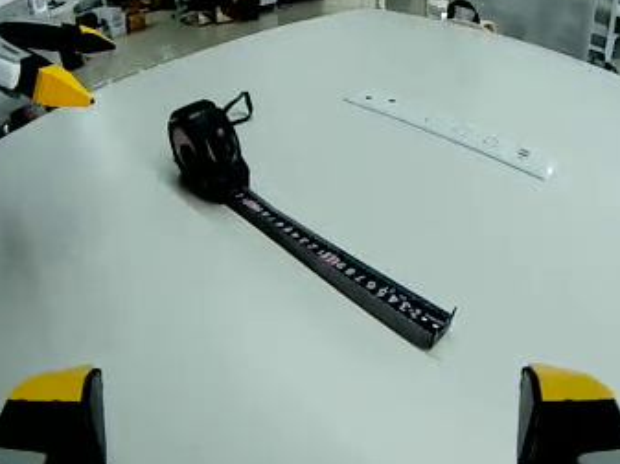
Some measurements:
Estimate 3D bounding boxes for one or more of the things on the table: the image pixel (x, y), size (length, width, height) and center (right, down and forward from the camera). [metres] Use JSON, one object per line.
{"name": "black tape measure", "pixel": [203, 139], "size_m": [0.288, 0.066, 0.079], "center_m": [-0.010, -0.025, 0.302]}

